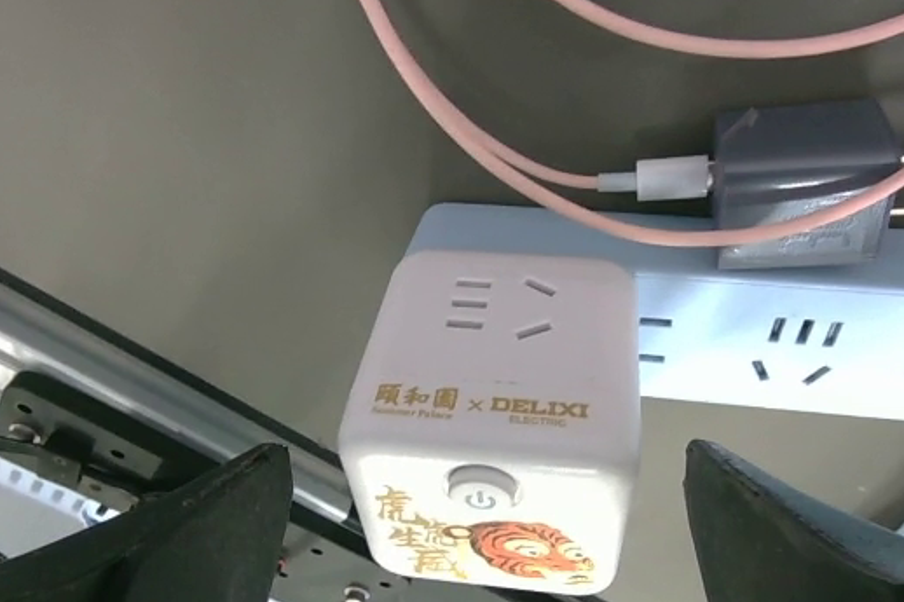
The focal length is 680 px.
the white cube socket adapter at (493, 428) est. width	5.3 centimeters.
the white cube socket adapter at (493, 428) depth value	11.8 centimeters.
